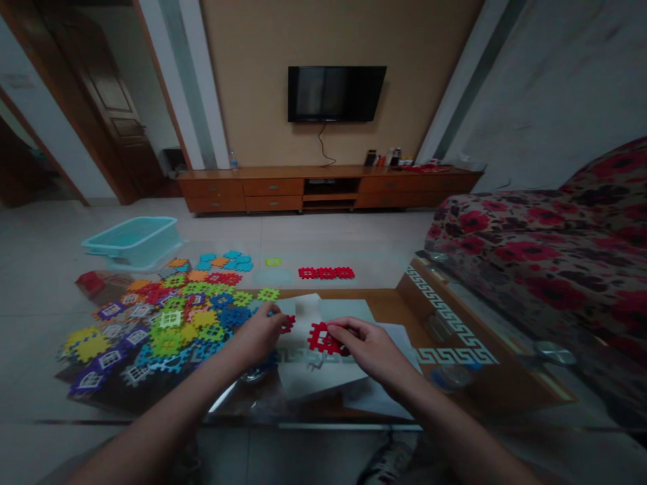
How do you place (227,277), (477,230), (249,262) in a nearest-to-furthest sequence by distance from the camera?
(227,277)
(249,262)
(477,230)

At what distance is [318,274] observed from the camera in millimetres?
634

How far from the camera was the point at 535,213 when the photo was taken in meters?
1.104

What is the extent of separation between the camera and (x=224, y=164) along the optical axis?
1.810 meters

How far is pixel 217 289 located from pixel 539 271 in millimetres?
1098

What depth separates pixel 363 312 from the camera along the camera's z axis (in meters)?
0.558

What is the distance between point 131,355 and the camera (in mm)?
350

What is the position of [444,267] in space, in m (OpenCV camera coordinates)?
(0.701, 0.199, 1.425)

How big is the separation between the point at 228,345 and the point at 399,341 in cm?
69.0

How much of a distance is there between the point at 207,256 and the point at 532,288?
1.165 meters

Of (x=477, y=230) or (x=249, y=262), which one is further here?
(x=477, y=230)

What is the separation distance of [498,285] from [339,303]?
0.825 metres

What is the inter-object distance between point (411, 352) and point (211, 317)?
0.684 metres

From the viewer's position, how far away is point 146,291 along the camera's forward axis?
48.6cm

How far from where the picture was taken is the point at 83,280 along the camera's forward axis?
867mm

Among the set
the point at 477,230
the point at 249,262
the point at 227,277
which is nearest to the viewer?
the point at 227,277

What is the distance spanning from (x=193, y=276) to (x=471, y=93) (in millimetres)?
2474

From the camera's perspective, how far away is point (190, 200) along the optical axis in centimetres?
161.7

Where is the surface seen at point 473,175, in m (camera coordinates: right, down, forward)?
(1.248, -0.763, 2.070)

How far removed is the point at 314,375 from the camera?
22.29 inches

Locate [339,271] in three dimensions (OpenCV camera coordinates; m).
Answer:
(0.042, 0.115, 0.649)
